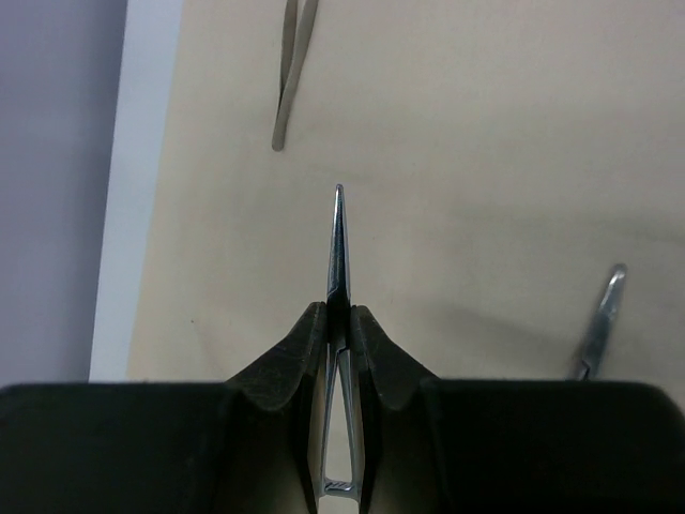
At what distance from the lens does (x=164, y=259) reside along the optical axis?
0.343 meters

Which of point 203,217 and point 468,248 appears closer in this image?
point 468,248

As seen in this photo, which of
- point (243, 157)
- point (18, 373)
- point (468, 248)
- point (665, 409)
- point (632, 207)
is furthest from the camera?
point (18, 373)

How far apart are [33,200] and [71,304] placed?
11.3 centimetres

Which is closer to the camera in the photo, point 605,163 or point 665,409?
point 665,409

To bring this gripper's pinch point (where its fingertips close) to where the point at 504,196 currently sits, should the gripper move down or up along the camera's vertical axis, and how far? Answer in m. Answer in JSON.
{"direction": "up", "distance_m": 0.045}

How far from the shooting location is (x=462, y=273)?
0.662ft

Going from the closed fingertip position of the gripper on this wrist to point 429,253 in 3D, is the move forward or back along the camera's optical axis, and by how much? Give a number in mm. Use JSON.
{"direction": "forward", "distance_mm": 62}

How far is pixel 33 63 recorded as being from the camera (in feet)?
1.192

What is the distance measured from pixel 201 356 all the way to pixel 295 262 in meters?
0.118

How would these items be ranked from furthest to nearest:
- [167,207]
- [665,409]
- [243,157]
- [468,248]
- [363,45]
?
[167,207] → [243,157] → [363,45] → [468,248] → [665,409]

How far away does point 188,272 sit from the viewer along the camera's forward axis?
324 millimetres

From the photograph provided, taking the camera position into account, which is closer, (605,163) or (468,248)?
(605,163)

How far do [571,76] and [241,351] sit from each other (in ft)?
0.809

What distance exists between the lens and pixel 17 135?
1.214ft

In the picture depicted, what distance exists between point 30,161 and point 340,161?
31.9 cm

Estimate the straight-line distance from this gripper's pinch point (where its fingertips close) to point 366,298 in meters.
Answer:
0.085

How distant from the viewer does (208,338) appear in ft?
1.022

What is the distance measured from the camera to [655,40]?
0.517 ft

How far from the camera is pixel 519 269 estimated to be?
0.187 m

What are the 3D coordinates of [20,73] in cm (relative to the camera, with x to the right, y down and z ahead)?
(-27.5, -15.7, 35.9)

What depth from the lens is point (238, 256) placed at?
29.1 centimetres

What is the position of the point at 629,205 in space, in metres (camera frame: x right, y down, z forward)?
(0.113, -0.020, 0.163)

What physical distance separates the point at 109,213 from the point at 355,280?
0.281m

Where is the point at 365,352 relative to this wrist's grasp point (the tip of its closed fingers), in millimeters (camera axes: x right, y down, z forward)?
(9, 4, -52)

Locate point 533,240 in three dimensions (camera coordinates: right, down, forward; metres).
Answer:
(0.084, -0.007, 0.183)

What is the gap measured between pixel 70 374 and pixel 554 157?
50.9 cm
